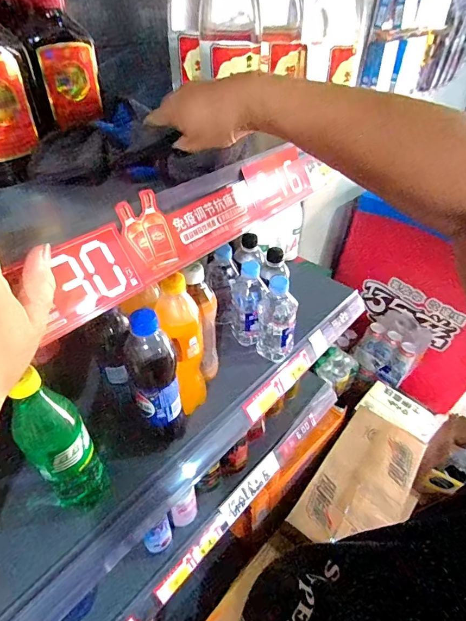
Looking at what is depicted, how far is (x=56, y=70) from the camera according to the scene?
371 mm

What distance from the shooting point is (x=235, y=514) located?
0.827m

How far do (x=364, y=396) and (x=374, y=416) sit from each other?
18.6 centimetres

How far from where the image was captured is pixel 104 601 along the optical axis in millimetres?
691

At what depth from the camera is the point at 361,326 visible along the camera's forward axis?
5.390 feet

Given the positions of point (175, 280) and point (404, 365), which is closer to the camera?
point (175, 280)

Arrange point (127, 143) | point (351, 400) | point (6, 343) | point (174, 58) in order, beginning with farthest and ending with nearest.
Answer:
point (351, 400) > point (174, 58) > point (127, 143) > point (6, 343)

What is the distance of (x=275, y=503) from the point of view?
1032mm

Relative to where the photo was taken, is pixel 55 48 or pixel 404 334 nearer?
pixel 55 48

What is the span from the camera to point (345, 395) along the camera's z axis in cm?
132.7

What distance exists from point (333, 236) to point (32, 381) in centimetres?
151.5

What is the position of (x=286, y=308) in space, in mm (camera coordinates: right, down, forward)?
(94, -3, 661)

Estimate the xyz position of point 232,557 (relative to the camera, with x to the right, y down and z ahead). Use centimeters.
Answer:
(0.1, 72.2, 109.6)

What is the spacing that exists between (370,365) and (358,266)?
432 mm

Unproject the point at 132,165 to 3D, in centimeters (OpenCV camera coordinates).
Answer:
(-9.0, -13.0, 35.3)

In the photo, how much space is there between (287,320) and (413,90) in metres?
1.507

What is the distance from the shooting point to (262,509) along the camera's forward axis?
3.348ft

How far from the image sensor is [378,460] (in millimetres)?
1088

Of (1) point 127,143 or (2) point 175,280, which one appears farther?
(2) point 175,280

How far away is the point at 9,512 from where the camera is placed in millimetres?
483

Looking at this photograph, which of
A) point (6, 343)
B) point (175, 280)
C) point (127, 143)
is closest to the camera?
point (6, 343)

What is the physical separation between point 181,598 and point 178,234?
1102 millimetres
